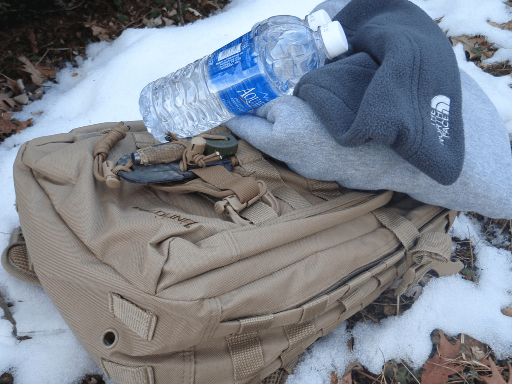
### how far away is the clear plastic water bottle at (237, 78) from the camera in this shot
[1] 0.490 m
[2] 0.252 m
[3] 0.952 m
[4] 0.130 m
1

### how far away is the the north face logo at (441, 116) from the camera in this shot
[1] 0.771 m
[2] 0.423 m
2

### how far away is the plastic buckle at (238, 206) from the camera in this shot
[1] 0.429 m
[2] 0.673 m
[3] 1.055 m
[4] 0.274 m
1

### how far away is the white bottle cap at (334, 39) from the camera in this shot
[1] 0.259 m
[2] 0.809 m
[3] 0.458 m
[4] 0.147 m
3

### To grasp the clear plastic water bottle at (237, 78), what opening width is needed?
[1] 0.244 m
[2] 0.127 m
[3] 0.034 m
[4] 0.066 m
4

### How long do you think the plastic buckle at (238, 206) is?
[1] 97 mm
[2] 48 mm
2

